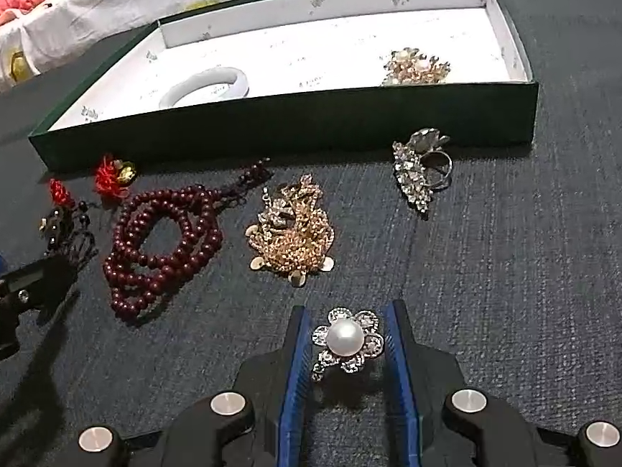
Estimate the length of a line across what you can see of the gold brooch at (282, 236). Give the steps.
True size ~ 3.5 cm
Endpoints: (251, 245), (329, 223)
Apparent size = sqrt((329 - 251)**2 + (245 - 223)**2) = 81 px
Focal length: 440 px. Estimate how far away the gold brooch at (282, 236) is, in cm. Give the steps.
Depth = focal length * true size / apparent size = 440 * 3.5 / 81 = 19.0 cm
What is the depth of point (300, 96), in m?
0.201
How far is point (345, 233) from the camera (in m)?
0.181
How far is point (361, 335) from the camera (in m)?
0.121
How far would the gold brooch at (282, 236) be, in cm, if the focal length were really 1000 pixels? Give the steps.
Depth = focal length * true size / apparent size = 1000 * 3.5 / 81 = 43.2 cm
